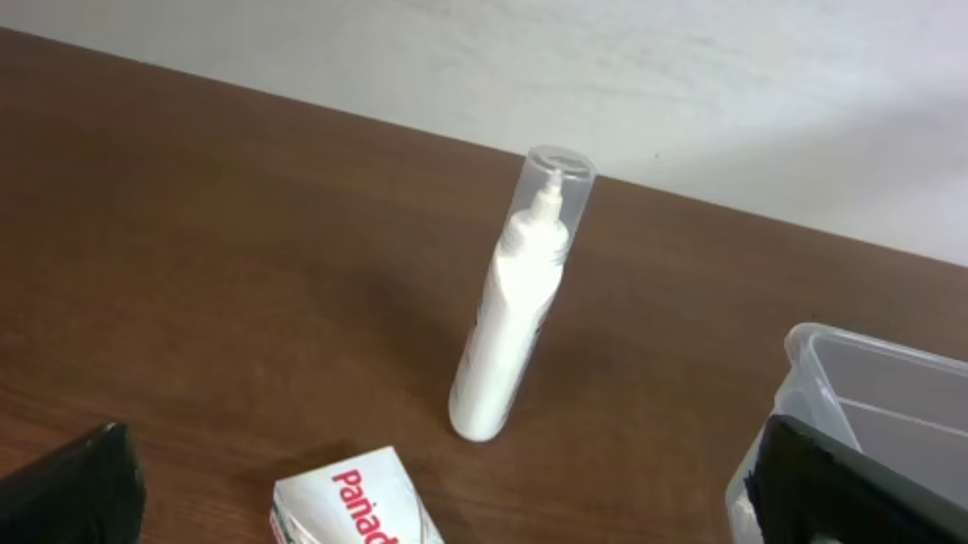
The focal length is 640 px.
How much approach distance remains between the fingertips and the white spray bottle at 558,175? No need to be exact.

Approx. 17 cm.

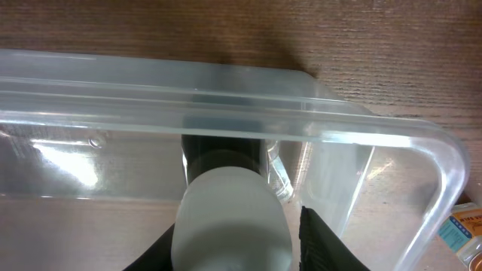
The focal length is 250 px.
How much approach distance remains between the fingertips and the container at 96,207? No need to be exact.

Approx. 9 cm.

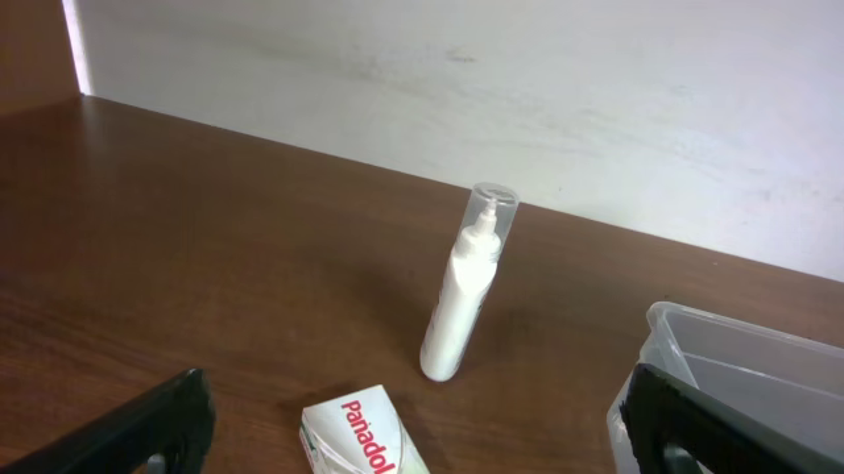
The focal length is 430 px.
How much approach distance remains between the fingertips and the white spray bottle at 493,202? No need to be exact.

Approx. 17 cm.

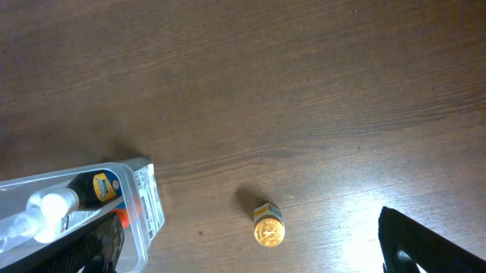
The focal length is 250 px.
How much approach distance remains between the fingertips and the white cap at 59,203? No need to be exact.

Approx. 13 cm.

